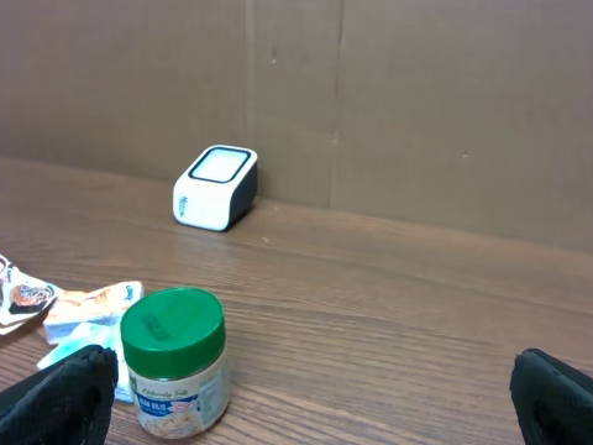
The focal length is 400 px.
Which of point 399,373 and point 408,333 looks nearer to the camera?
point 399,373

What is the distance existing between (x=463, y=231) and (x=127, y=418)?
489 millimetres

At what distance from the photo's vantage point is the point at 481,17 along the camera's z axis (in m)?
0.479

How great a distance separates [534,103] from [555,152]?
0.237ft

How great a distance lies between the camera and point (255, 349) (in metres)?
0.360

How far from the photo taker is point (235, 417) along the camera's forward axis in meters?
0.297

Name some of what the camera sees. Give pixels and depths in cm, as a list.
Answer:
- scanner (215, 187): 55.4 cm

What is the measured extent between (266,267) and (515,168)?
364 mm

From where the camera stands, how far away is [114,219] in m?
0.592

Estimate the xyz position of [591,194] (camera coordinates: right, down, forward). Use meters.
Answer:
(0.395, -0.037, 0.509)

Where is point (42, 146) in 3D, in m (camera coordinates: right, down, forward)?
(-0.522, -0.157, 0.857)

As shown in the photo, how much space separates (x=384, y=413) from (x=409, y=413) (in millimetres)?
19

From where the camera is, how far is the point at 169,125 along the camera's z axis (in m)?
0.706

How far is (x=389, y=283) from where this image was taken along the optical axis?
45.8 centimetres

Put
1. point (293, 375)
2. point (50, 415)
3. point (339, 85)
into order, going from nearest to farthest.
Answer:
point (50, 415)
point (293, 375)
point (339, 85)

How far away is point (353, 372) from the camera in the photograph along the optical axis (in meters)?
0.335

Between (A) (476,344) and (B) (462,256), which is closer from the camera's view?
(A) (476,344)

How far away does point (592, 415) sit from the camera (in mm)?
65
